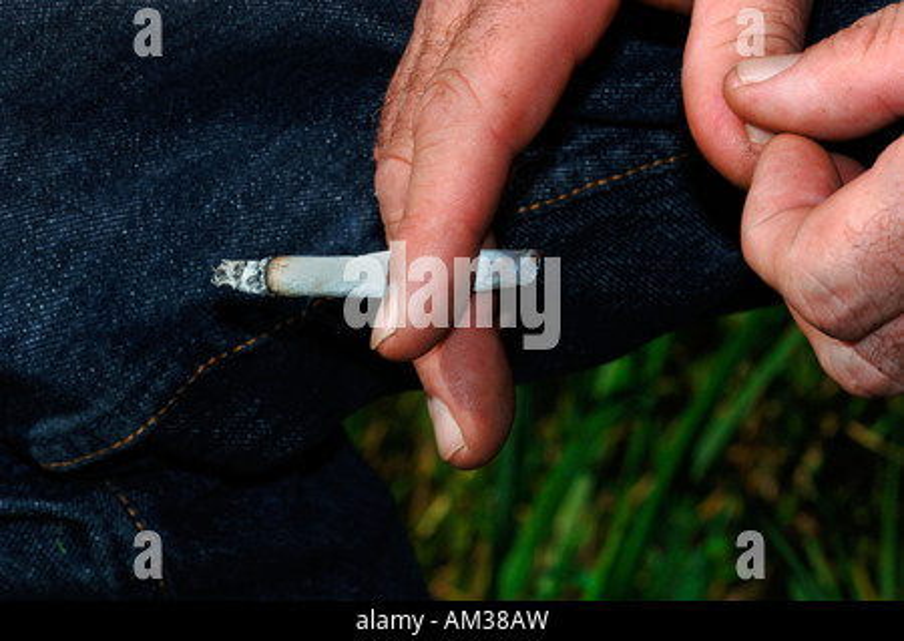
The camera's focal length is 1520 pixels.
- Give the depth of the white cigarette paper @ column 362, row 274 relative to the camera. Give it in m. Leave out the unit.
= 0.315
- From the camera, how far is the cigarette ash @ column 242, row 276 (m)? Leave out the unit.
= 0.314
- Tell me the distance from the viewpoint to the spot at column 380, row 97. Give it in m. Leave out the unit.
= 0.339
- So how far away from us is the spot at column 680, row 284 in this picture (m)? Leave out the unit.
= 0.347
